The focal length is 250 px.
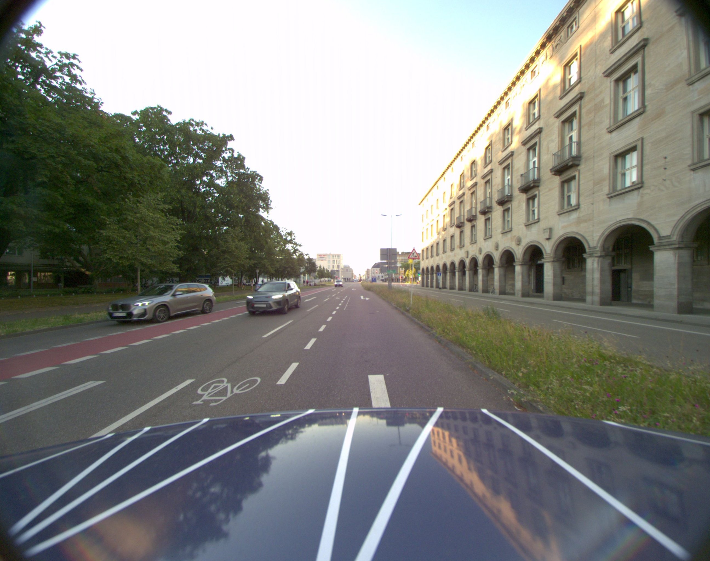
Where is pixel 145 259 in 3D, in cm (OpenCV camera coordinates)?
(-1166, -132, 1377)

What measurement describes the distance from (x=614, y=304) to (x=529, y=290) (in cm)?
1026

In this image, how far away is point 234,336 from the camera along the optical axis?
7810 millimetres

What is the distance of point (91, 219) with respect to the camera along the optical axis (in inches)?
509

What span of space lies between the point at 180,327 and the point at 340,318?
20.4 feet

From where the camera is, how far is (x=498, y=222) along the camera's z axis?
26.3 m

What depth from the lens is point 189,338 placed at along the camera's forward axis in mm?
7593

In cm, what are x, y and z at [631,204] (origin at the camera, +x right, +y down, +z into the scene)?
(1477, -424, 1339)

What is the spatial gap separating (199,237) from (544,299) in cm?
3181

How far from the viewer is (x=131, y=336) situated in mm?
8184

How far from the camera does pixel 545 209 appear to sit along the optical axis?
19593 millimetres

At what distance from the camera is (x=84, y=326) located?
32.4 feet

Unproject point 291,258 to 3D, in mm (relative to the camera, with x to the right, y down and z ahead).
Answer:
(-11224, -4201, 43339)

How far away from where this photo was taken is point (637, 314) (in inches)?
485

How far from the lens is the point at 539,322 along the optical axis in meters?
10.2

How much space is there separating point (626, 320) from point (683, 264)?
3790 millimetres

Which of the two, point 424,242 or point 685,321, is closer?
point 685,321

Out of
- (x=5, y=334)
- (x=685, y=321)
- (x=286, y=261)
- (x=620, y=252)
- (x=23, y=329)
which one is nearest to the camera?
(x=5, y=334)

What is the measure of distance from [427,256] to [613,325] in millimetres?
45291

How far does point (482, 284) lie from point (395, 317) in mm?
23231

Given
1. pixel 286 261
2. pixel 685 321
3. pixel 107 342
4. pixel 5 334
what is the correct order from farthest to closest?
1. pixel 286 261
2. pixel 685 321
3. pixel 5 334
4. pixel 107 342

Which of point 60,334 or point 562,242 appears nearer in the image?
point 60,334
